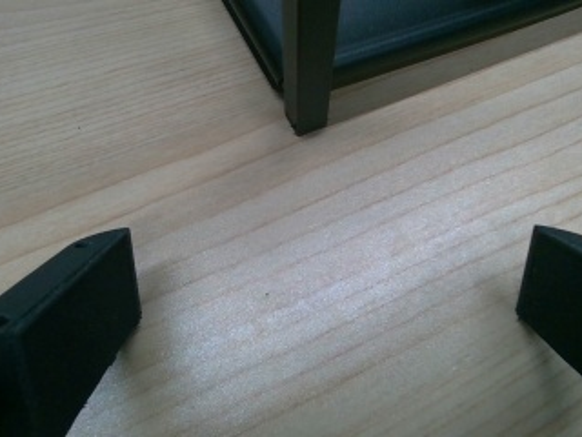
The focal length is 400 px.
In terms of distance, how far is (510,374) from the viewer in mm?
77

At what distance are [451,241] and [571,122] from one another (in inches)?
2.00

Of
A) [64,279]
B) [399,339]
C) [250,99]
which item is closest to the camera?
[64,279]

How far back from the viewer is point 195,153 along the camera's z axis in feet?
0.322

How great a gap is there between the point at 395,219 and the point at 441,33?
0.051m

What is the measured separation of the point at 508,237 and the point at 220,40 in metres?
0.094

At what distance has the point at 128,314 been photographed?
7.1cm

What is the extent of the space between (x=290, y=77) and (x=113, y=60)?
2.29 inches

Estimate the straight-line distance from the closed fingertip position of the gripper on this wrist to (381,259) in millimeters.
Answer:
29

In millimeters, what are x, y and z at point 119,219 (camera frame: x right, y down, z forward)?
(-39, 0, 90)

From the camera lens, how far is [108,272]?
2.57 inches

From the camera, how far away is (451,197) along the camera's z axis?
0.094 m

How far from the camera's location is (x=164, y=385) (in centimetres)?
7.5

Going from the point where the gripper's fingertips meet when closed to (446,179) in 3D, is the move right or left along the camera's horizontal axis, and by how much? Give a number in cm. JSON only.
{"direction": "right", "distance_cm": 3.0}

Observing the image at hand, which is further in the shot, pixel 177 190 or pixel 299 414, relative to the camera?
pixel 177 190

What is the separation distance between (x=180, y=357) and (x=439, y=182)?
70mm

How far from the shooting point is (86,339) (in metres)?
0.060

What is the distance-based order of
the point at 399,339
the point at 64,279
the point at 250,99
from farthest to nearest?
the point at 250,99
the point at 399,339
the point at 64,279

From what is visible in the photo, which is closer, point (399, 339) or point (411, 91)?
point (399, 339)

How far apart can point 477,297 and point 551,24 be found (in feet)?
0.307

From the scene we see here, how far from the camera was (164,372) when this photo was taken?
7.6 centimetres

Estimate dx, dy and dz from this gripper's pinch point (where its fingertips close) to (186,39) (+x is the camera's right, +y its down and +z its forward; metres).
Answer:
(-0.039, -0.061, 0.002)

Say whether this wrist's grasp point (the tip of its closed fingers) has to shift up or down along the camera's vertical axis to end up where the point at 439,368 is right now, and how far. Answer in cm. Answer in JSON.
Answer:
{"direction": "down", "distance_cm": 2.2}

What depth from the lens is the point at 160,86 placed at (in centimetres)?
10.8

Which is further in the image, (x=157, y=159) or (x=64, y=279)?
(x=157, y=159)

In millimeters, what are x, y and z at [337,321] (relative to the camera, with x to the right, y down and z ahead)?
(9, 21, 81)

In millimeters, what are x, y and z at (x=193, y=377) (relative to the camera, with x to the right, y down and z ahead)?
(-19, 31, 76)
